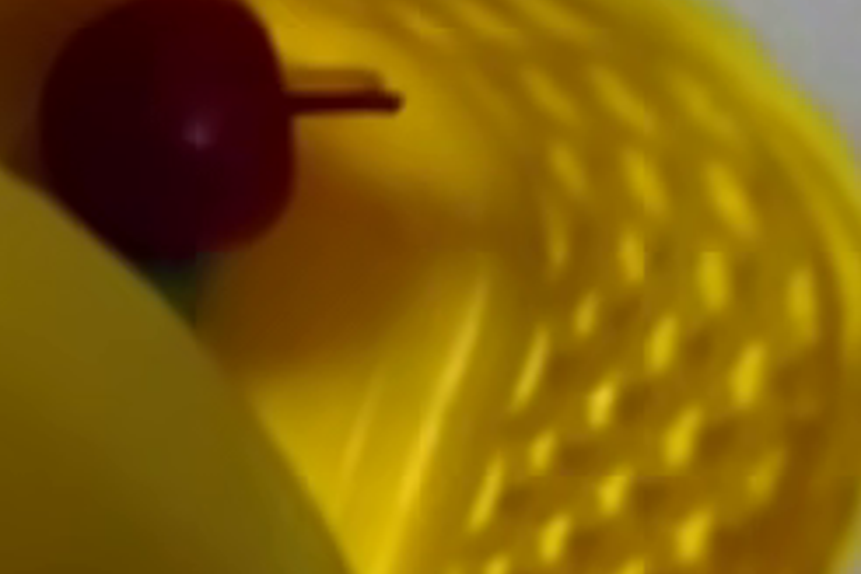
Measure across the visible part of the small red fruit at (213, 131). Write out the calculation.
Physical size ≈ 4.5 cm
Opposite edges: (102, 11), (282, 207)
Apparent size = √((282 - 102)² + (207 - 11)²) = 266 px
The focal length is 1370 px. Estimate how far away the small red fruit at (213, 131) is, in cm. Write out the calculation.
Distance from the camera = focal length · physical size / apparent size = 1370 · 4.5 / 266 = 23.2 cm
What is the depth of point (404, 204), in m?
0.258
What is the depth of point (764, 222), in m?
0.201
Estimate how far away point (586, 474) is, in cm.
25.7
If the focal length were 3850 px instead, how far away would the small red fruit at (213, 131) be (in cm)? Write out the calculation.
Distance from the camera = focal length · physical size / apparent size = 3850 · 4.5 / 266 = 65.1 cm
